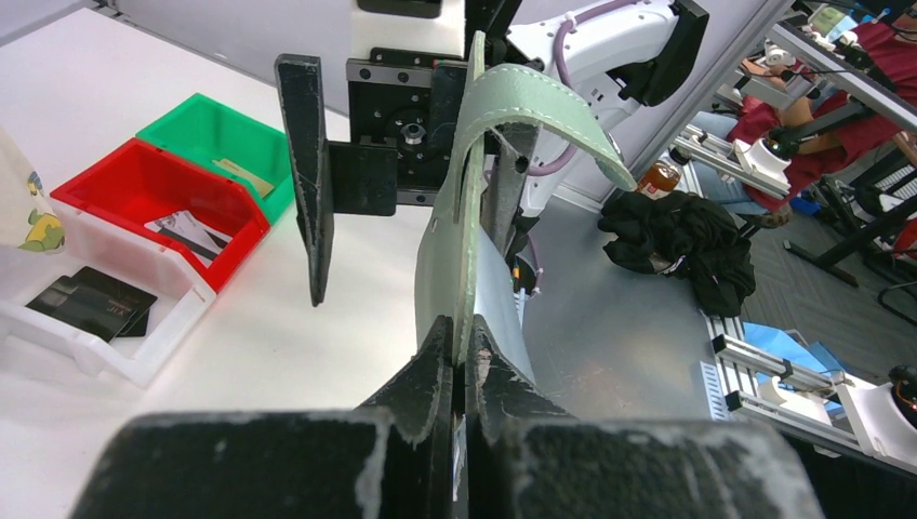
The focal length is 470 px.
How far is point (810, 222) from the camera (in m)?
3.72
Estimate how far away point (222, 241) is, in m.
0.60
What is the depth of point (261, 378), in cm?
51.6
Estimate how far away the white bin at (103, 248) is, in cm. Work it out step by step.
Physical size ≈ 13.1 cm
Edges: (73, 357), (125, 230)
Size in the image = √((125 - 73)² + (357 - 230)²) = 137 px
Distance from the camera = focal length · physical size / size in the image = 470 · 13.1 / 137 = 44.9 cm
